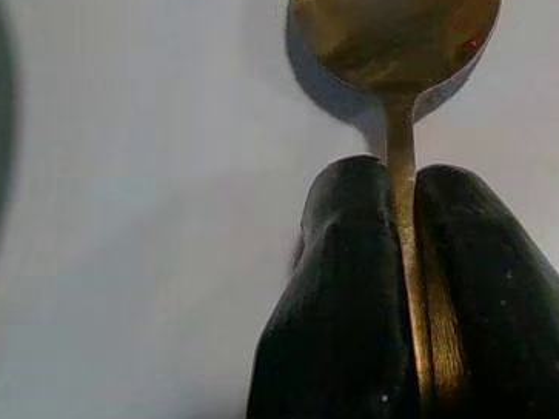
What's the distance from my viewpoint to the spot at (105, 393)? -> around 11.6 centimeters
How far away does the spot at (279, 333) sit from the point where this was shot? -> around 6.6 centimeters
Judge whether the spot at (361, 3) lies more than 20 centimeters away from the camera. -> no
Are the camera and the spot at (80, 130) separated by more than 30 centimeters? -> no
Under 20 centimeters from the camera, the spot at (361, 22)? -> yes
